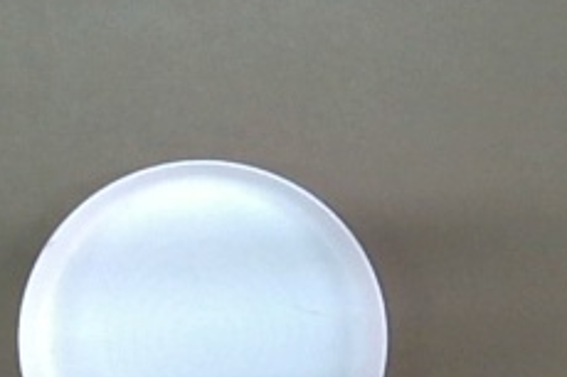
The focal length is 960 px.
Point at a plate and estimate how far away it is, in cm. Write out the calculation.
Pixel: (205, 328)
Edges: (18, 338), (385, 338)
Size in the image = 385 - 18 = 367 px
True size ~ 18.5 cm
Depth = focal length * true size / size in the image = 960 * 18.5 / 367 = 48.4 cm
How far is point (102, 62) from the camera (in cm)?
46.5
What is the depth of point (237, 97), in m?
0.472
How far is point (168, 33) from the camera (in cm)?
46.3
